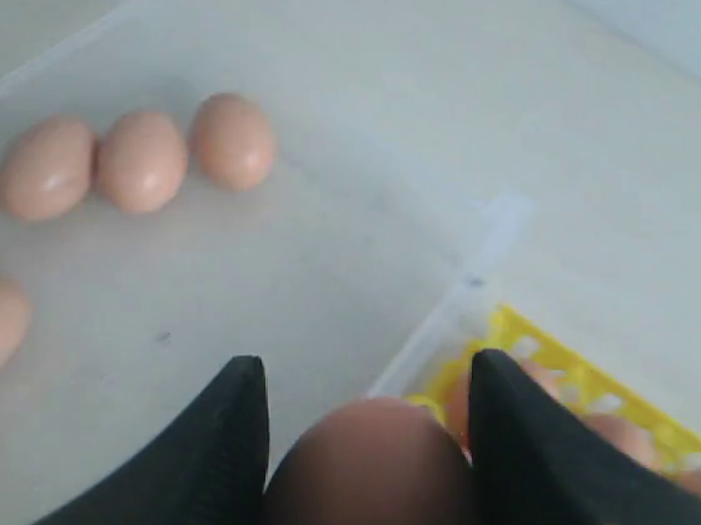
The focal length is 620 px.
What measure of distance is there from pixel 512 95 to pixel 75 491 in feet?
1.136

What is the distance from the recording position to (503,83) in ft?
1.393

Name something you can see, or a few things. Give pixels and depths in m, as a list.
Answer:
- carried egg [368, 479]: 0.084 m

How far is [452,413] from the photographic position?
27.1 centimetres

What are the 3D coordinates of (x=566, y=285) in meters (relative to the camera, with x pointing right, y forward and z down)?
(0.126, 0.361, 0.013)

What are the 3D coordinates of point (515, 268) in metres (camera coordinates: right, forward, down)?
(0.096, 0.361, 0.003)

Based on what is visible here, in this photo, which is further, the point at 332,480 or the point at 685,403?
the point at 685,403

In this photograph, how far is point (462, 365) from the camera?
0.936ft

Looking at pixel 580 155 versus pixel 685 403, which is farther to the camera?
pixel 580 155

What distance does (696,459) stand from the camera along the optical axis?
11.39 inches

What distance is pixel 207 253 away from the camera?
13.22 inches

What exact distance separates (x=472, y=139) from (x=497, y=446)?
1.074 feet

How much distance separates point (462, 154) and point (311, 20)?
0.472 ft

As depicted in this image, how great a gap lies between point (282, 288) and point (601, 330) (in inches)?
7.12

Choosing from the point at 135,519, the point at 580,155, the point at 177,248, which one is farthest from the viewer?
the point at 580,155

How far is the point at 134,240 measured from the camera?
1.092ft

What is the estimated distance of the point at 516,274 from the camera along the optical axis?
359 millimetres

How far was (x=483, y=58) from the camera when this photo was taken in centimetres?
43.2
